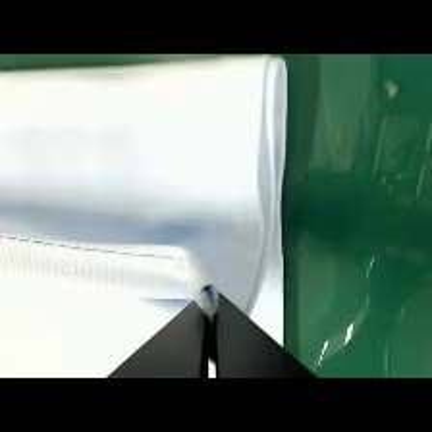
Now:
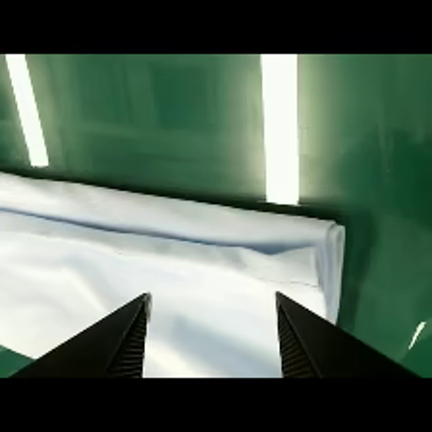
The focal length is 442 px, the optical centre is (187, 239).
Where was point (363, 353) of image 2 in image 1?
on the gripper
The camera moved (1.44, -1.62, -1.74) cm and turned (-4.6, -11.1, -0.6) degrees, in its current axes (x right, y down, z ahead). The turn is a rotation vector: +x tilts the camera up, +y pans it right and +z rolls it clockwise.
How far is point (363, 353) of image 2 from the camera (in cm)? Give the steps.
Match in image 1: it moves with the camera, so can't triangulate
Depth ≈ 11.5 cm
